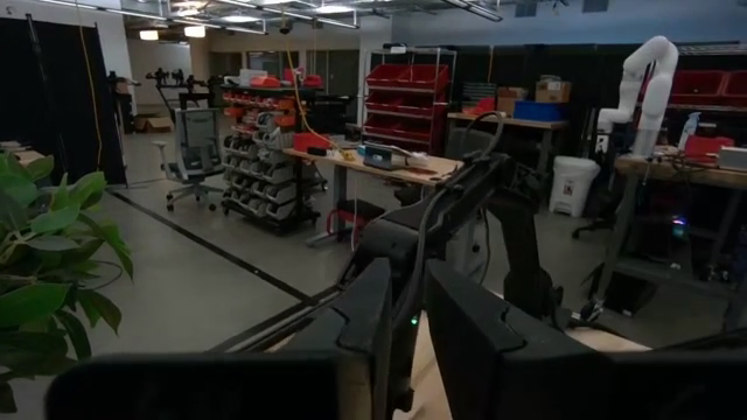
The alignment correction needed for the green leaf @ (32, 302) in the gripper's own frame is 0.215 meters to the left and 0.071 meters down.
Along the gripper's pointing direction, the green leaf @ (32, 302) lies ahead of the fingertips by 0.093 meters.
